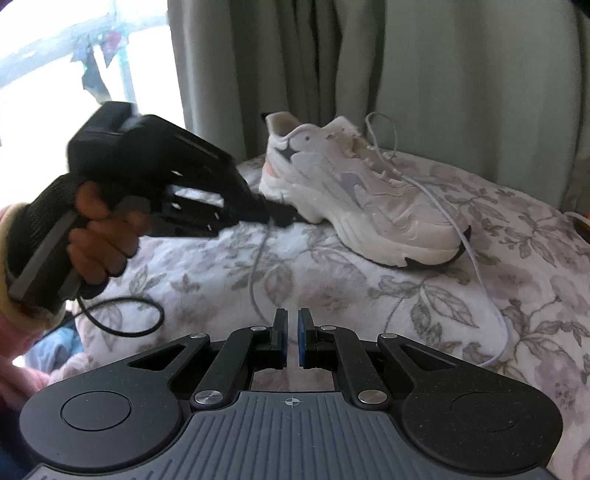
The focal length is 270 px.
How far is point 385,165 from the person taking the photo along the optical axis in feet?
0.768

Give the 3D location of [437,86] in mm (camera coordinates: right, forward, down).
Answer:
(227, 337, -259)

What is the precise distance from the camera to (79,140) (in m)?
0.134

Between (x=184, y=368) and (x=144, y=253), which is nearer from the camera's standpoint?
(x=184, y=368)

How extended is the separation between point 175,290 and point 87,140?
0.156 meters

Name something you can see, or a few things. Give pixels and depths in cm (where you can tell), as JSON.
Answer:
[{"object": "white sneaker", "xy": [368, 199], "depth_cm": 22.5}, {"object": "black cable", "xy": [127, 334]}, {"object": "bright window", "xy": [55, 74]}, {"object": "lace", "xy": [252, 284]}, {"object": "floral blanket", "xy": [405, 302], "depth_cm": 20.2}]

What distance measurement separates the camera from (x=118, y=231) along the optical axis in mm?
160

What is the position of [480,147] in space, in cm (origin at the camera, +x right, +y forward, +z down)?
(30.7, 35.5, -17.0)

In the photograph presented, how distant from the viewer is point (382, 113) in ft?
1.459

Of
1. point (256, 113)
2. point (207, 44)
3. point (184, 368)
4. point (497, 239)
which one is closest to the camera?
point (184, 368)

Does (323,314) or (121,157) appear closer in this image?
(121,157)

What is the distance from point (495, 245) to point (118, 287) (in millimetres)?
408

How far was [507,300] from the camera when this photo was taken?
0.603 feet

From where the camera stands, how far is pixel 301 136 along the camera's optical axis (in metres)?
0.242

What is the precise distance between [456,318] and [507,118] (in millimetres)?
344

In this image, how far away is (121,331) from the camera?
0.205 m

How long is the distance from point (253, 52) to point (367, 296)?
1.500ft

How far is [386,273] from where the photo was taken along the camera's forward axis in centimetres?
23.0
